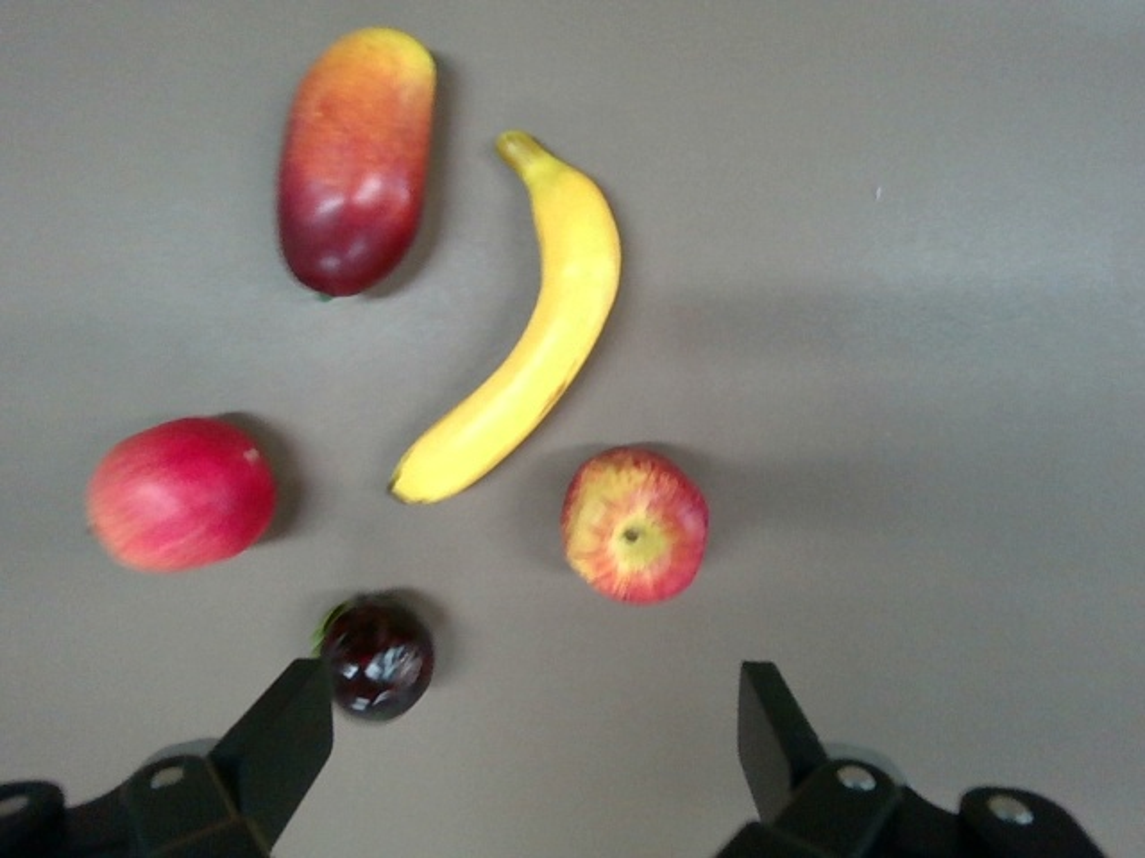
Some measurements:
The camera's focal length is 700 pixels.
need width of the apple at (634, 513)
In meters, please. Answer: 0.069 m
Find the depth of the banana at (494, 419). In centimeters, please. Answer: 33.0 cm
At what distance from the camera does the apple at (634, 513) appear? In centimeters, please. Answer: 31.2 cm
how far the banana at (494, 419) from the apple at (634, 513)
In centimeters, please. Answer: 8.0 cm
